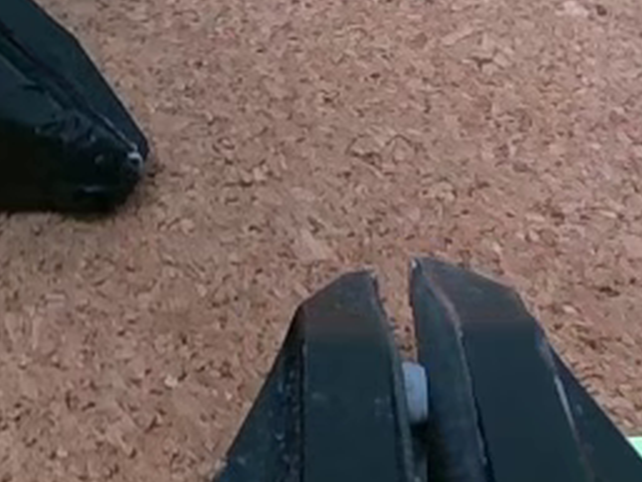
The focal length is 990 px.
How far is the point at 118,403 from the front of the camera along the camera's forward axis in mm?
107

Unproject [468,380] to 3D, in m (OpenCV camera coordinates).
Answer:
(0.012, 0.011, 0.078)

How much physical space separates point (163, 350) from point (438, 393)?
40 mm

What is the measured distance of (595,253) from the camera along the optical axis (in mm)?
119

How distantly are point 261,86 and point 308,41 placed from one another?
1.2 centimetres

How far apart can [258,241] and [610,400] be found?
4.5 cm

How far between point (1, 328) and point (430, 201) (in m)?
0.06

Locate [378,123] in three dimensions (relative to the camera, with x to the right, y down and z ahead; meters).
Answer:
(0.008, -0.016, 0.136)

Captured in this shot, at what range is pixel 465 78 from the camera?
14.1 centimetres

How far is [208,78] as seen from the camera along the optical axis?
14.3 cm

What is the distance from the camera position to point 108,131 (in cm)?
12.1

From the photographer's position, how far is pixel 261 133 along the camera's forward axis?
0.14m

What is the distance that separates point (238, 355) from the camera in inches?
4.36

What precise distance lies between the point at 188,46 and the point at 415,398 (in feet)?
0.27

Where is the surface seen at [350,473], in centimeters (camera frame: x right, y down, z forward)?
(0.2, 1.6, 6.8)

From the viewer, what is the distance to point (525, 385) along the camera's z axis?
78 mm

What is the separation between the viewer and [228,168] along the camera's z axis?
131 millimetres

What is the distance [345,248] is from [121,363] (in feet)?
0.10
